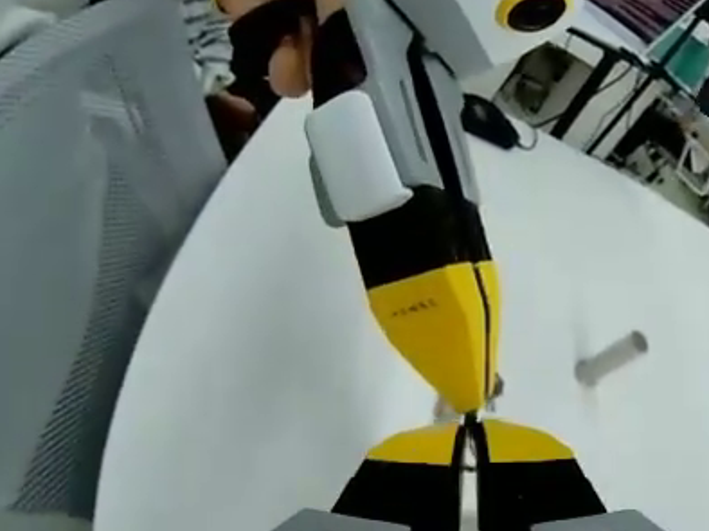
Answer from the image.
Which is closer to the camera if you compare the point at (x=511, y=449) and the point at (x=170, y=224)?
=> Should be the point at (x=511, y=449).
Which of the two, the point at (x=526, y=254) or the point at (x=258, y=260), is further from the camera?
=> The point at (x=526, y=254) is the farther one.
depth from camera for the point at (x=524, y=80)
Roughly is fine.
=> Close to 215 cm.
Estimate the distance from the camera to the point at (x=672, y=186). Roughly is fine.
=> That's 241 cm.
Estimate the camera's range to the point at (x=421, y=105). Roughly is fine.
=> Depth: 13 cm.
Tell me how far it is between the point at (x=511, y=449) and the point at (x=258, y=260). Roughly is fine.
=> I'd say 21 cm.
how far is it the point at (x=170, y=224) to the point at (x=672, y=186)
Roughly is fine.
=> About 362 cm.
